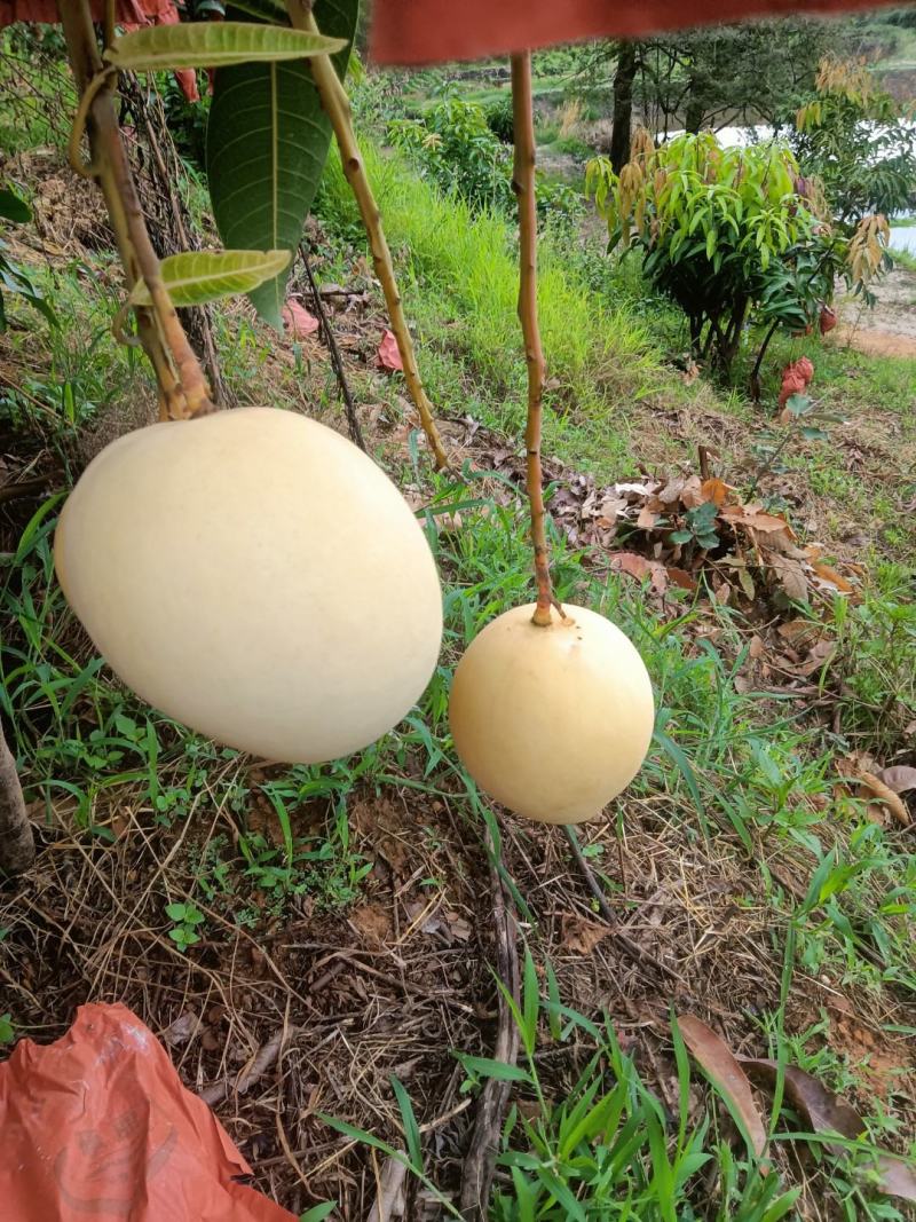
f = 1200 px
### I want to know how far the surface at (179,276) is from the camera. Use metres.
0.398 m

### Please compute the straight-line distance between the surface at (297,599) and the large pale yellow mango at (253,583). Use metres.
0.015 m

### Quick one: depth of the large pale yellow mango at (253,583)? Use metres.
0.382 m

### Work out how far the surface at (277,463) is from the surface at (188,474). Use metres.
0.029 m

